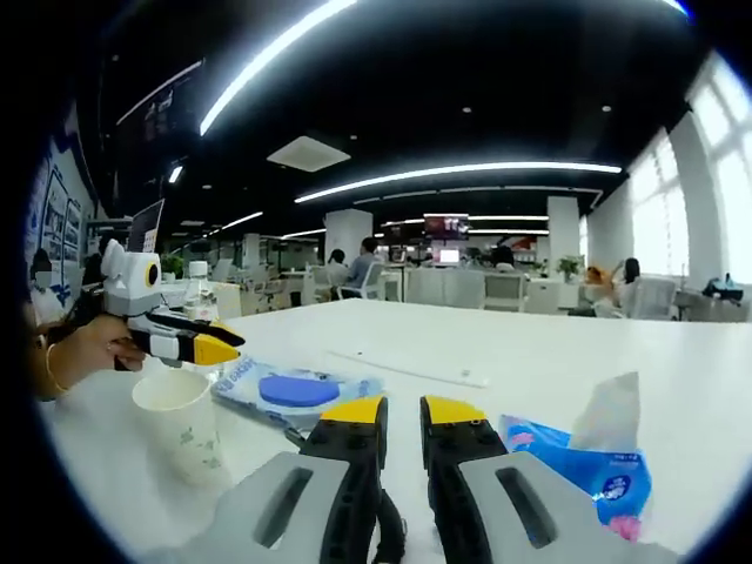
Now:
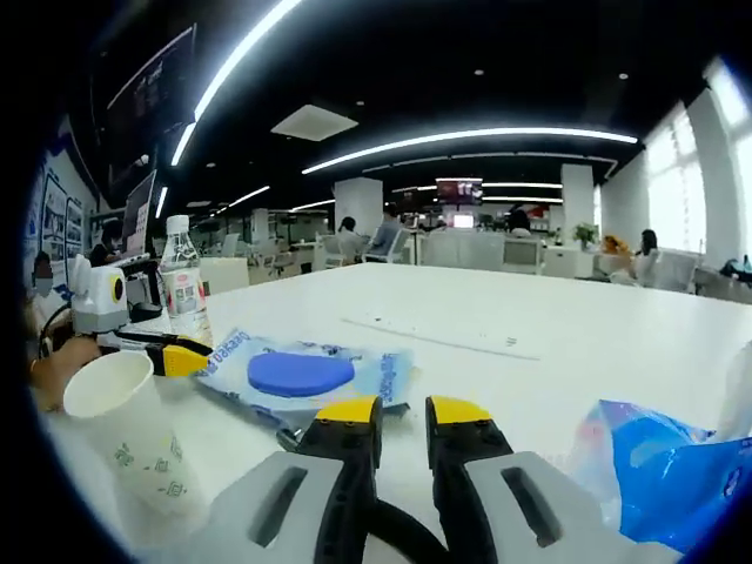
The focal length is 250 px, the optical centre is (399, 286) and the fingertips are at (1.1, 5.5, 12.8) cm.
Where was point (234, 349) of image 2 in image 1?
[245, 372]
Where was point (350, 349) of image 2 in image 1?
[336, 376]
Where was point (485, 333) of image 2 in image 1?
[452, 366]
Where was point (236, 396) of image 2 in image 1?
[254, 405]
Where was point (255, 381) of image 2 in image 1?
[265, 395]
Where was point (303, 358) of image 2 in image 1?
[300, 381]
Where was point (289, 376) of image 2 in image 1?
[291, 393]
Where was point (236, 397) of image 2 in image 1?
[254, 405]
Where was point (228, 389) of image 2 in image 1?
[246, 400]
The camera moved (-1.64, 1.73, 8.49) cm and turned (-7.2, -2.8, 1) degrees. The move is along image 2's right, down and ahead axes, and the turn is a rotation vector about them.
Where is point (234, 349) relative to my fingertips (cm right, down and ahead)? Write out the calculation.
Match in image 1: (245, 372)
Lens distortion: too large to triangulate
Depth by eye ≈ 22.6 cm
Right of the camera ≈ -18.3 cm
Down from the camera ≈ 7.0 cm
Offset = (right, down, depth) - fingertips = (-18.3, 7.0, 22.6) - (1.1, 5.5, 12.8) = (-19.4, 1.5, 9.8) cm
Would closing now pinch that exact spot? no
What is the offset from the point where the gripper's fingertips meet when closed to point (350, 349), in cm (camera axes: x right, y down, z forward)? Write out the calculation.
Match in image 1: (336, 376)
Lens distortion: small
With the camera's turn undone = (336, 376) rotated by (7.2, 2.8, -1) degrees = (352, 342)
Shift in y = 342 - 349 = -7 px, too small to triangulate
Depth by eye ≈ 27.1 cm
Right of the camera ≈ -5.5 cm
Down from the camera ≈ 7.1 cm
Offset = (right, down, depth) - fingertips = (-5.5, 7.1, 27.1) - (1.1, 5.5, 12.8) = (-6.6, 1.6, 14.3) cm
Would closing now pinch that exact spot? no
